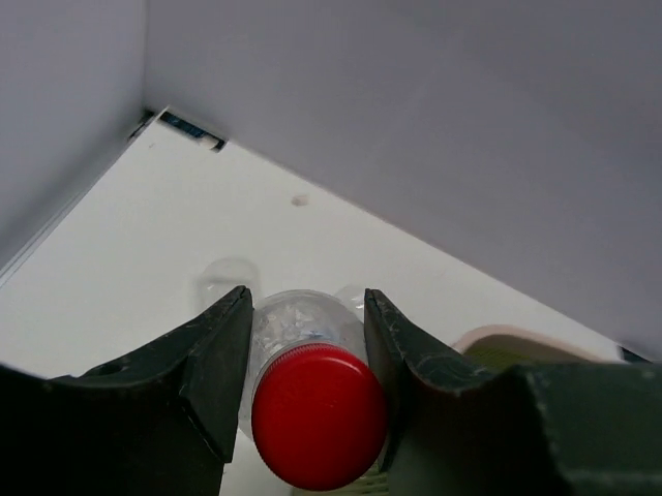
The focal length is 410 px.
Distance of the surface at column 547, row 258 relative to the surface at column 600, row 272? roughly 9.1 cm
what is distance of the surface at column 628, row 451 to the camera roughly 2.9 cm
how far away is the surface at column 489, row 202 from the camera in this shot roughly 64.9 cm
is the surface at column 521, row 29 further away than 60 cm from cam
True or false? false
